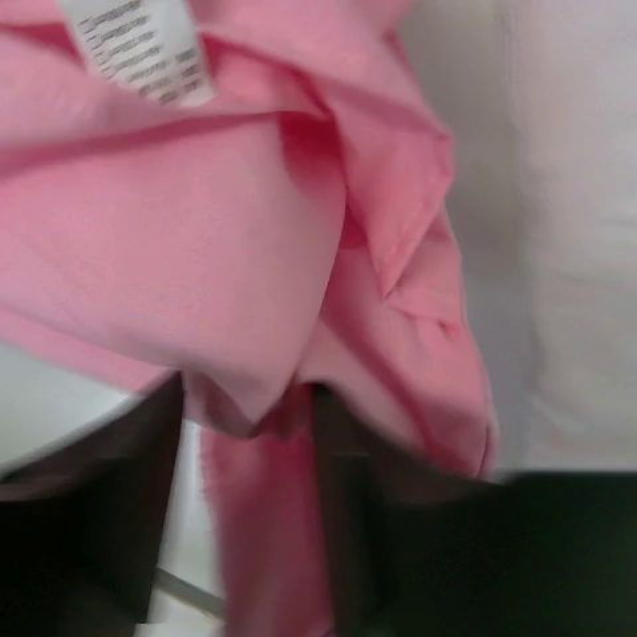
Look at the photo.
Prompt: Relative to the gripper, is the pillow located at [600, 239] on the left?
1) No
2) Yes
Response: 1)

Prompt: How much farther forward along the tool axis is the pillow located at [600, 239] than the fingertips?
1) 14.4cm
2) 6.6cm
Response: 1)

